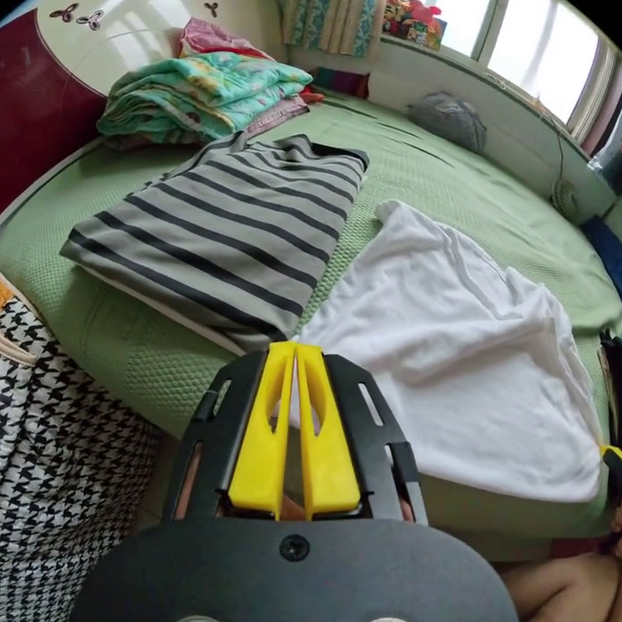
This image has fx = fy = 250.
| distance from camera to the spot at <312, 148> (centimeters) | 37 |
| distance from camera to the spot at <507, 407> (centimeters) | 21 |
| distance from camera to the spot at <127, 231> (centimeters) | 20 |
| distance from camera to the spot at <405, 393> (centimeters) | 21 |
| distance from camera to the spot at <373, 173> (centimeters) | 45 |
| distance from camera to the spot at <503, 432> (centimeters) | 20 |
